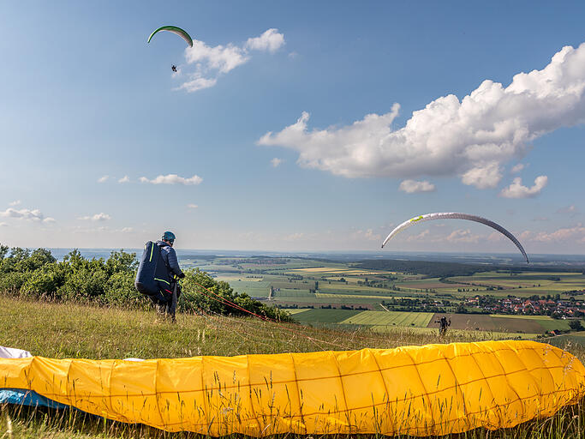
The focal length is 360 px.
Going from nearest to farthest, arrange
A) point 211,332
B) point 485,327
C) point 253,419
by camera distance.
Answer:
point 253,419, point 211,332, point 485,327

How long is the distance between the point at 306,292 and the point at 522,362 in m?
75.1

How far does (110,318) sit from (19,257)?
2117 cm

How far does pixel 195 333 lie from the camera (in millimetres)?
8832

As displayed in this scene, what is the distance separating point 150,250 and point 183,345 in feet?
9.83

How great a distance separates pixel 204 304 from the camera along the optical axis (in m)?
19.7

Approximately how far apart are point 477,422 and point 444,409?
0.36 metres

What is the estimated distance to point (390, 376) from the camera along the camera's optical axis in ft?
13.5

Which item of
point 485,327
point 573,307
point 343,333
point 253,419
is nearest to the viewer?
point 253,419

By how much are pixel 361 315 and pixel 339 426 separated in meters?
45.4

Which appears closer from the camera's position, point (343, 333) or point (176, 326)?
point (176, 326)

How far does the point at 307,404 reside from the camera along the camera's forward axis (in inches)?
150

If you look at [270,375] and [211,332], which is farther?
[211,332]

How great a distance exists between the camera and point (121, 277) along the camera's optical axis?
18.9m

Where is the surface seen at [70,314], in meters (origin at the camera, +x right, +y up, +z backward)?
(-6.32, -2.71, -10.39)

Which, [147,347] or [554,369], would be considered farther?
[147,347]

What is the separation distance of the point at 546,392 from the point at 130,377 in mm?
4852

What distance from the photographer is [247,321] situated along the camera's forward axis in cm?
1403

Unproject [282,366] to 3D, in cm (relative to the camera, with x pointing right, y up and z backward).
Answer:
(-11, -164, -405)

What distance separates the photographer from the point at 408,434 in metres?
3.64

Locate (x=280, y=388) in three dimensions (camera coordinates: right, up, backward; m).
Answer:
(-0.13, -1.79, -3.85)

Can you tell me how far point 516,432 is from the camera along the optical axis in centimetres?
379

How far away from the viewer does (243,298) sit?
21.1 metres
